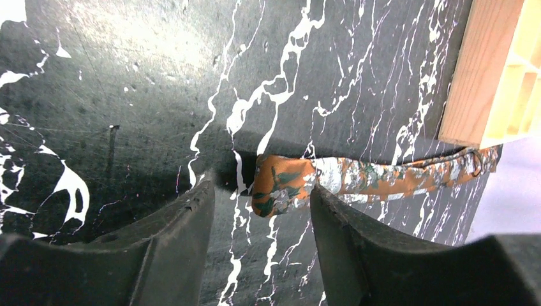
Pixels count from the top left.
Q: whats the distance to the fabric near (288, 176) from the gripper fingers
A: ~19 mm
